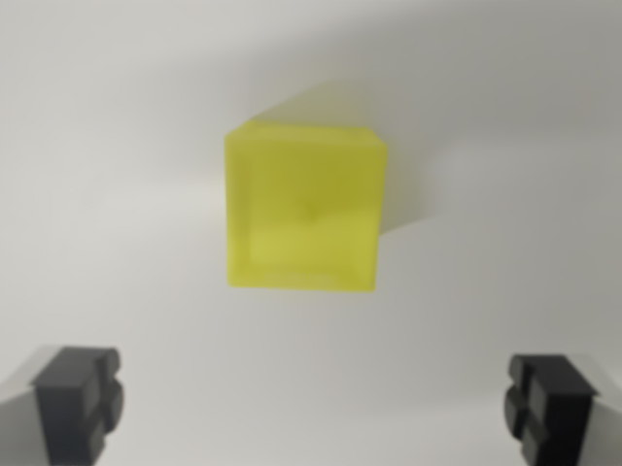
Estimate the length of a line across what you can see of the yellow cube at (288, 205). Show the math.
Actual span ~ 5.2 cm
Edges: (226, 202), (380, 210)
Span in pixels = sqrt((380 - 226)**2 + (210 - 202)**2) = 154 px
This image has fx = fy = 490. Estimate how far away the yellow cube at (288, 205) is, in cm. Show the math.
Distance from the camera = focal length * actual span / span in pixels = 490 * 5.2 / 154 = 16.5 cm
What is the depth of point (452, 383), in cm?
25.2
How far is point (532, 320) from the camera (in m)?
0.241
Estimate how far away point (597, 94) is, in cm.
20.7
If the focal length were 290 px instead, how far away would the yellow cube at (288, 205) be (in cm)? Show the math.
Distance from the camera = focal length * actual span / span in pixels = 290 * 5.2 / 154 = 9.8 cm
